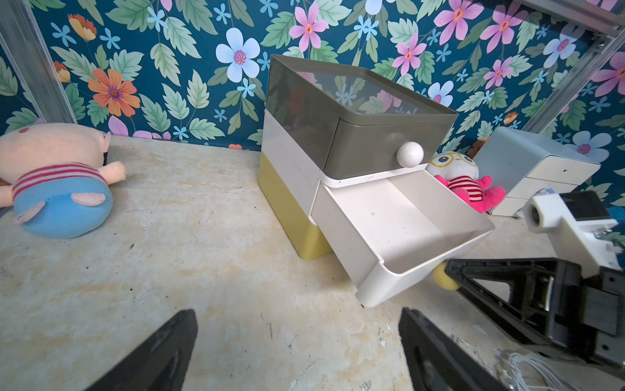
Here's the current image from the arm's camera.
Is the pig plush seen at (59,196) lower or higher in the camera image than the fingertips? higher
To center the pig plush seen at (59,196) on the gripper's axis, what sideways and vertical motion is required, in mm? left: 280 millimetres, then down: 25 millimetres
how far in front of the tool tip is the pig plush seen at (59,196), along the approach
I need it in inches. approximately 6.4 inches
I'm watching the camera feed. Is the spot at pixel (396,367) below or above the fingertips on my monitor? below
